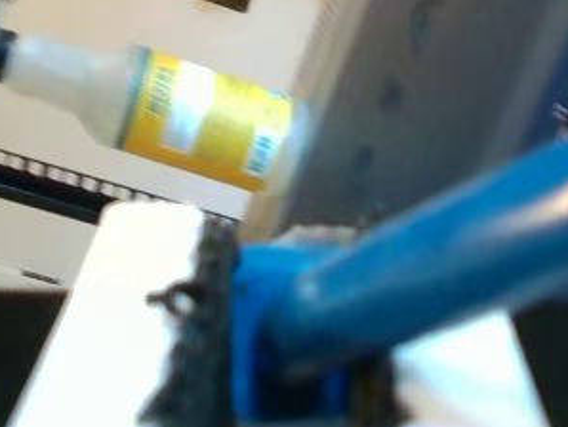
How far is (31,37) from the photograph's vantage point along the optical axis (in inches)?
31.97

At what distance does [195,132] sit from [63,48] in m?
0.11

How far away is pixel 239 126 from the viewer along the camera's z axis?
0.82m

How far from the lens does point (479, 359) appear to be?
3.35 inches

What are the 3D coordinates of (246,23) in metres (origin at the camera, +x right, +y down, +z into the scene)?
(-0.112, -0.576, 3.559)

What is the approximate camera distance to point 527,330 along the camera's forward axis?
8.9 cm

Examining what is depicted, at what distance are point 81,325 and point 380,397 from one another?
24 mm

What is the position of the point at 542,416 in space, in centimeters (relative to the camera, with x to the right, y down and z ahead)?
(1.8, 1.4, 7.8)

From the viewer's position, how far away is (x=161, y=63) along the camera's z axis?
2.681 ft

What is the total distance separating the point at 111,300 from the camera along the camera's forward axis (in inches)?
3.60

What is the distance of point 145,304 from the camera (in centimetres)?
9.1

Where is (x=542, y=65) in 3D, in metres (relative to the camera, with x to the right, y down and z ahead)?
(0.061, -0.035, 0.276)

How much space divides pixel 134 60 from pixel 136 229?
0.72 meters

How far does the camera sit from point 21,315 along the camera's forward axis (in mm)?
90

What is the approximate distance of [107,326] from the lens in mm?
88

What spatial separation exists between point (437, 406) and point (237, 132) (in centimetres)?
74.4
